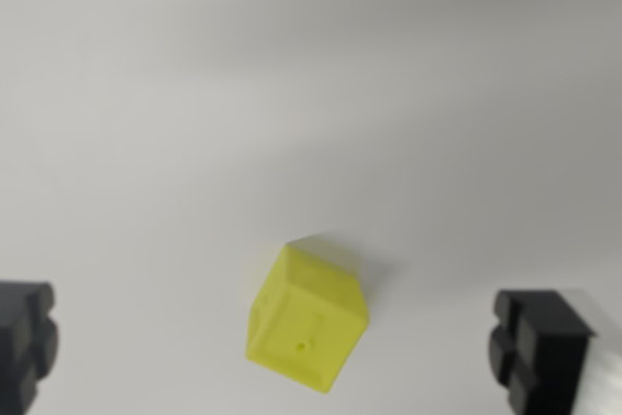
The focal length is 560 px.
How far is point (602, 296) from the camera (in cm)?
37.9
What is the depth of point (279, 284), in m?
0.324
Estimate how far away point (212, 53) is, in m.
0.335
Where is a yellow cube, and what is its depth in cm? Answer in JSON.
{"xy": [308, 321], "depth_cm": 32.1}
